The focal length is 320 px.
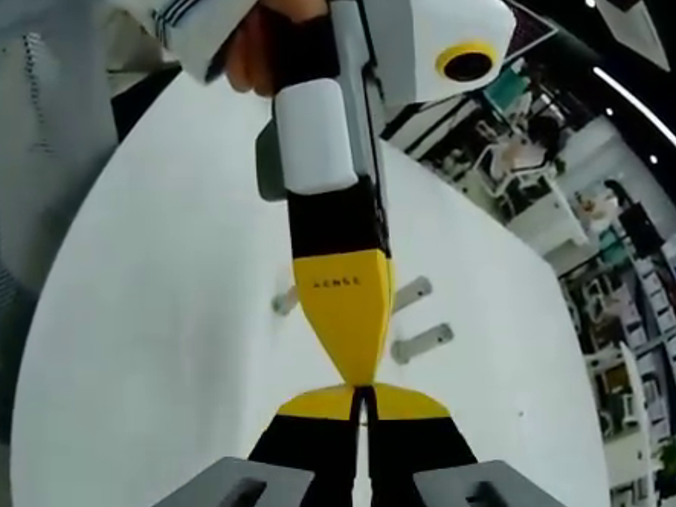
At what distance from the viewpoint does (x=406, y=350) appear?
31.1 cm

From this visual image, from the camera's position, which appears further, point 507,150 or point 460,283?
point 507,150

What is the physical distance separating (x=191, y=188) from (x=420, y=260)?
310 mm

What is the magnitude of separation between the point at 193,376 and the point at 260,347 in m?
0.06

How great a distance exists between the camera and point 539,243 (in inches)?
118.11

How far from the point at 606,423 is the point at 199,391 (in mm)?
4745

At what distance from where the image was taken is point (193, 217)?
0.26 metres

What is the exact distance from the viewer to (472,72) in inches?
4.65

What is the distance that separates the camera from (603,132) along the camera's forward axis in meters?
4.00

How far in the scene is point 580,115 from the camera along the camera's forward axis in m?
4.30

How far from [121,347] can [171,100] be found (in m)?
0.28

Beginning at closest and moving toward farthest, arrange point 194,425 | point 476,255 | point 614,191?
point 194,425 < point 476,255 < point 614,191

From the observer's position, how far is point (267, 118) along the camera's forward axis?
0.40 m

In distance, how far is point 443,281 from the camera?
45.0cm

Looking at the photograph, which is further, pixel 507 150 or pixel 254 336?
pixel 507 150

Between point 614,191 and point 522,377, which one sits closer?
point 522,377

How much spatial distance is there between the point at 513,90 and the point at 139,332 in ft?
6.58

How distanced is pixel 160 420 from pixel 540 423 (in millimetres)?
567

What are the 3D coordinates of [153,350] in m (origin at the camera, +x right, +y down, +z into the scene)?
(-0.126, 0.066, 0.188)

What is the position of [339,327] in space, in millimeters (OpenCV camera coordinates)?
(0, 23, 99)

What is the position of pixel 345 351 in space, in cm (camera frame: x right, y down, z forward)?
(0.2, 3.2, 10.1)

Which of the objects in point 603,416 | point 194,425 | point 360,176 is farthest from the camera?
point 603,416

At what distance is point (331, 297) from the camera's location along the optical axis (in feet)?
0.32
